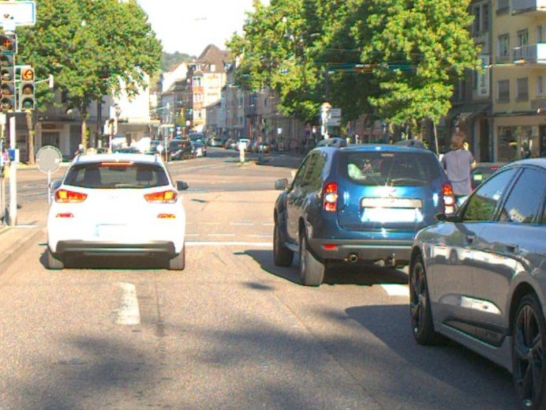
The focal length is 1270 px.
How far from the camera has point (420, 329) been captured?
10.9m

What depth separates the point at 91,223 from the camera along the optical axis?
1582 cm

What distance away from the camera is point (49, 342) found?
10.2 m

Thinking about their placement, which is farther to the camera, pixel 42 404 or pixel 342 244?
pixel 342 244

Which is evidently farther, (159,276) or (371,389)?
(159,276)

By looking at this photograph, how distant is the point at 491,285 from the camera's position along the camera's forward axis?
862 centimetres

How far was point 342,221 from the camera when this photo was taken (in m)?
14.4

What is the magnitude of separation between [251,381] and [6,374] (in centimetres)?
167

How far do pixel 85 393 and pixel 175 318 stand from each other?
12.2ft

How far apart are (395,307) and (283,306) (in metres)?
1.13

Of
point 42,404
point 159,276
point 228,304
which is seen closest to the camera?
point 42,404

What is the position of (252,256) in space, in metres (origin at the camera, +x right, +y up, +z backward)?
(-0.31, -0.72, -19.02)

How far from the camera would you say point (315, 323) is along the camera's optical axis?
1164cm

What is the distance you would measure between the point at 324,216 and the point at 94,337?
4468 millimetres

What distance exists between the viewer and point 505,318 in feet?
27.2

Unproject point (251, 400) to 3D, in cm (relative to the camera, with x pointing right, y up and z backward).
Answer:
(-14, -117, -804)

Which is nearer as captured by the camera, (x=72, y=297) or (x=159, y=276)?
(x=72, y=297)

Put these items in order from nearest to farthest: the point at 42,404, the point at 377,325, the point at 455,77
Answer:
the point at 42,404, the point at 377,325, the point at 455,77

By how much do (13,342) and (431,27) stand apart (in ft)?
220

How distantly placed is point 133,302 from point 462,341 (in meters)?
4.03

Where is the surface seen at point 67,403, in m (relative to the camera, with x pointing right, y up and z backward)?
(-1.24, -1.14, -7.67)

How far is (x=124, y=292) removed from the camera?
13.8 metres

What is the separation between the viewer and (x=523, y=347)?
8.06 m
